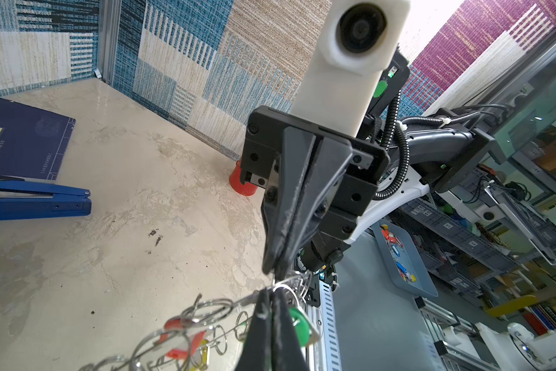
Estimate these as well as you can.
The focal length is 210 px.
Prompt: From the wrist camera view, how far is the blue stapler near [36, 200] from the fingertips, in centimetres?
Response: About 41.5 centimeters

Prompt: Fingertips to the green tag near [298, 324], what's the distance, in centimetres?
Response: About 2.4 centimeters

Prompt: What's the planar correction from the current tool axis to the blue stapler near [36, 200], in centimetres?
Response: Left 34.9 centimeters, down 8.1 centimeters

